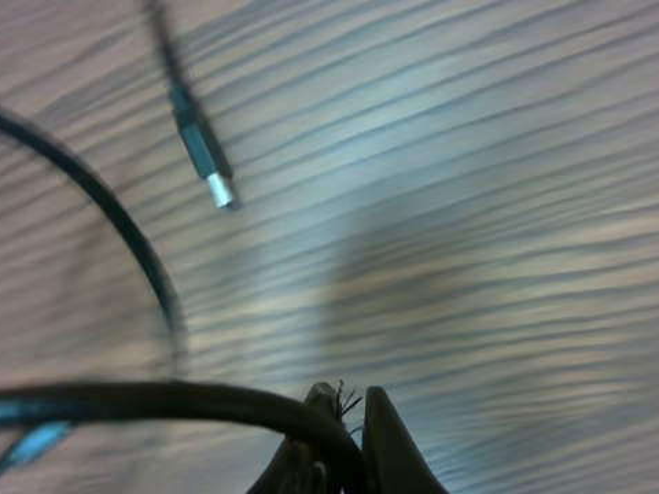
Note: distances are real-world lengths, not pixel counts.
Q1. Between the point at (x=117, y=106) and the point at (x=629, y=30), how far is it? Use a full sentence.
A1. The Euclidean distance from the point at (x=629, y=30) to the point at (x=117, y=106) measures 20.1 centimeters.

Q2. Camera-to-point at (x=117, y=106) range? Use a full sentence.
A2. In this image, the depth of the point at (x=117, y=106) is roughly 18.5 centimeters.

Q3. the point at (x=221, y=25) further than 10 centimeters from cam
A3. yes

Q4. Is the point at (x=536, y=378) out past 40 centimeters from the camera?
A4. no

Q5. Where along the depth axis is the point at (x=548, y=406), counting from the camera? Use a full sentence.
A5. In camera coordinates, the point at (x=548, y=406) has a depth of 16.7 centimeters.

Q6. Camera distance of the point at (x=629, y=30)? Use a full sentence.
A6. Along the camera's viewing axis, the point at (x=629, y=30) is 15.8 centimeters out.

